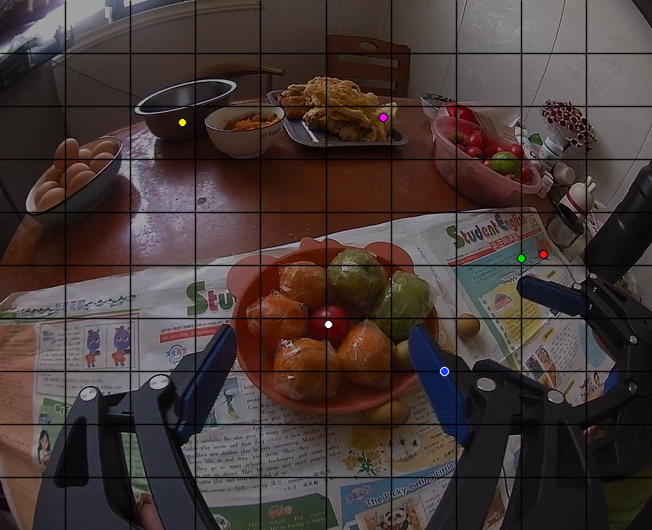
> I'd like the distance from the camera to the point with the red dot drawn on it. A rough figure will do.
Depth: 312 mm.
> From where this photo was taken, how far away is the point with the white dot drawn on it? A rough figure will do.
Estimated at 186 mm.
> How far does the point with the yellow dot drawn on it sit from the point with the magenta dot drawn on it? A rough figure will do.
About 332 mm.
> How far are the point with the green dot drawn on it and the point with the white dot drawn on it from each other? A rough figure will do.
The distance is about 293 mm.
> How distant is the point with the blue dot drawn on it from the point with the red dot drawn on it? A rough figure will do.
They're about 373 mm apart.
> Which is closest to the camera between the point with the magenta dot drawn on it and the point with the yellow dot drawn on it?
The point with the yellow dot drawn on it sits closer.
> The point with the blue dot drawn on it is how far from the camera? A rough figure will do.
The camera is 83 mm from the point with the blue dot drawn on it.
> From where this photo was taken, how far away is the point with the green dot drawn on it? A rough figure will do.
It's roughly 298 mm from the lens.
